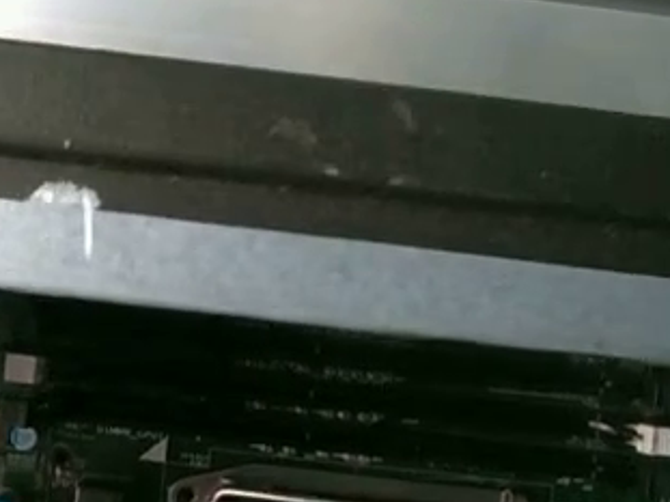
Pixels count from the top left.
Of the surface at (599, 395) and the surface at (20, 61), the lower depth value goes to the surface at (20, 61).
Of the surface at (386, 11) and the surface at (39, 160), the lower depth value goes to the surface at (39, 160).
Of the surface at (171, 457) and the surface at (410, 225), the lower depth value goes to the surface at (410, 225).
The surface at (39, 160) and the surface at (386, 11) sit about 19.3 centimeters from each other.
In camera coordinates, the surface at (518, 136) has a depth of 6.6 centimeters.
The surface at (599, 395) and the surface at (518, 136) sit about 16.7 centimeters from each other.
